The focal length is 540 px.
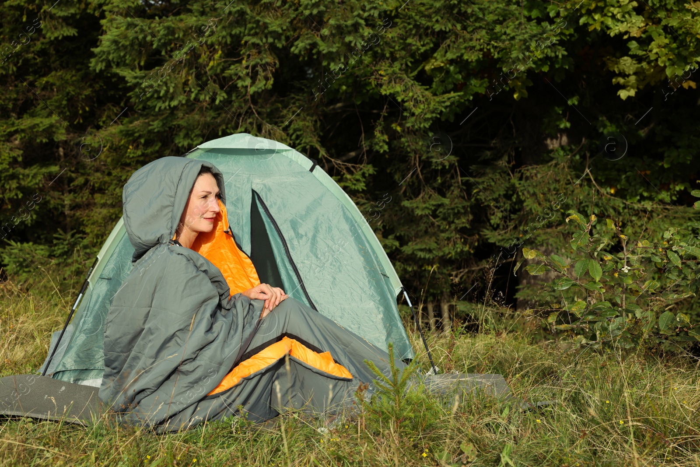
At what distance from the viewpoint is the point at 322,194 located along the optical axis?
3.59 m

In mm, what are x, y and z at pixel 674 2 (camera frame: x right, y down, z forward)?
(2526, -1793, 4207)

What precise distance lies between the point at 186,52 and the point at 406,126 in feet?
7.04

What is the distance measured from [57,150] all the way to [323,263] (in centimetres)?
519

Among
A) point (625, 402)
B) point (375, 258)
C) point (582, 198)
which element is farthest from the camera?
point (582, 198)

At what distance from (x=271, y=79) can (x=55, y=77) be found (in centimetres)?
334

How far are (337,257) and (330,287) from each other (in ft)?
0.65

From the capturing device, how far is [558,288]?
270 centimetres

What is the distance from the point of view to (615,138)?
17.0ft

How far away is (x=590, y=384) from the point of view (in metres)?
2.59

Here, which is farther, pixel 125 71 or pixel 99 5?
pixel 99 5

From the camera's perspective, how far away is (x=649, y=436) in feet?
6.73

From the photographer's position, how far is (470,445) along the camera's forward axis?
6.34 ft

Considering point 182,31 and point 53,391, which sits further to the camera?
point 182,31

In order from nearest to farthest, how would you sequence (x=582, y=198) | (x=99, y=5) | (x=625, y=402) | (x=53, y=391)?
(x=625, y=402) → (x=53, y=391) → (x=582, y=198) → (x=99, y=5)

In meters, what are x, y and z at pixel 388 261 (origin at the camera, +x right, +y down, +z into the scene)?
(0.26, 0.19, 3.64)

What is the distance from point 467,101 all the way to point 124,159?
371cm

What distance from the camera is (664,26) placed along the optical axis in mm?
4293

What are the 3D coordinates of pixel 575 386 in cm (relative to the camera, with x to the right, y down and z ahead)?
(108, 73, 259)

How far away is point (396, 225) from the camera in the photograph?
561 centimetres

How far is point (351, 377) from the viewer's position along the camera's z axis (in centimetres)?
261

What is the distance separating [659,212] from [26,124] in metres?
6.70
